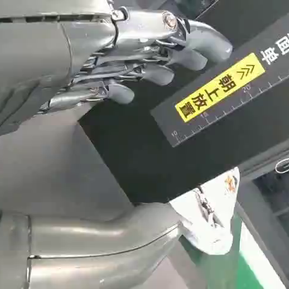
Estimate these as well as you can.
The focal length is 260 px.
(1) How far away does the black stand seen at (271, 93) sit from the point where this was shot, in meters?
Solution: 0.257 m.
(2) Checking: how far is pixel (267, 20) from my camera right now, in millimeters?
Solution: 245 mm.
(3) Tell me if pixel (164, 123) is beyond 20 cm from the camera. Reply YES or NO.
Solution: YES.
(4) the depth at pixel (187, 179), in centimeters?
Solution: 31.7 cm.
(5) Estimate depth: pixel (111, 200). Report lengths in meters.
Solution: 0.332 m.
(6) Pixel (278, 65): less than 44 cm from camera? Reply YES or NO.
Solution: YES.
